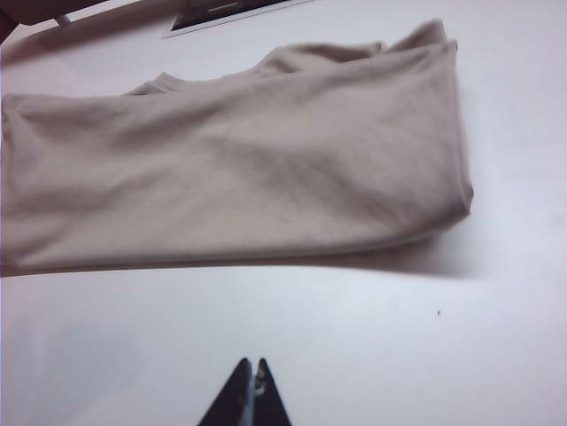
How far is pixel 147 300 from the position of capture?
33.5cm

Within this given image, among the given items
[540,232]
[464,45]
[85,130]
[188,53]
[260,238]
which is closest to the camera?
[540,232]

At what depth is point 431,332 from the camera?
0.246 meters

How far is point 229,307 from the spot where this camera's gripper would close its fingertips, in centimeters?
21.5

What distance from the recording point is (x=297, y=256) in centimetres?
31.0

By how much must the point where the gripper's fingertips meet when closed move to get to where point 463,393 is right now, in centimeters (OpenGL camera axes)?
(10.5, -6.2, -12.6)

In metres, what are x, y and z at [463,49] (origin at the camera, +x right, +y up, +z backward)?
(0.164, 0.152, -0.380)

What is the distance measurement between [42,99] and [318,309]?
415 millimetres

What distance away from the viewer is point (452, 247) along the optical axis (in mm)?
272

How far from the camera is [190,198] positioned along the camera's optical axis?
0.378 m

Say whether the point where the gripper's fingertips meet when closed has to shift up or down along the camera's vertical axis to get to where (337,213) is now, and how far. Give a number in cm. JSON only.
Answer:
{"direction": "up", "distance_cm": 3.6}

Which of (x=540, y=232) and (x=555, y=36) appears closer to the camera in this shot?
(x=540, y=232)

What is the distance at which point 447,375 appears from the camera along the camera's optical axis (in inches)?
9.04

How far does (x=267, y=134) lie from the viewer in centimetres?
36.7

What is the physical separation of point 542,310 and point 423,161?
0.111m

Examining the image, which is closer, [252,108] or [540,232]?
[540,232]

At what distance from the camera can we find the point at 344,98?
0.348m

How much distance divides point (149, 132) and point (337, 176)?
23.5cm

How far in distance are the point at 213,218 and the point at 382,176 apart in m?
0.154

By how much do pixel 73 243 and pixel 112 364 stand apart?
0.465ft

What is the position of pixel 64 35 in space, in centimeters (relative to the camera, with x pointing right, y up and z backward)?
(-43.3, 34.1, -78.0)

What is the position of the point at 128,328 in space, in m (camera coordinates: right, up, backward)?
(-0.129, -0.094, -0.326)

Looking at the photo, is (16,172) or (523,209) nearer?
(523,209)

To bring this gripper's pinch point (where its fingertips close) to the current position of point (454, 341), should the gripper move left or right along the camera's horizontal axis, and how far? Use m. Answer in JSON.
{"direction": "right", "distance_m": 0.106}

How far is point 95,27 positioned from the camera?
2.437ft

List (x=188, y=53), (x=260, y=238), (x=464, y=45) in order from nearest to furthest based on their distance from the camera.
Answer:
(x=260, y=238), (x=464, y=45), (x=188, y=53)

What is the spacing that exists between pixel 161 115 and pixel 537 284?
0.372 meters
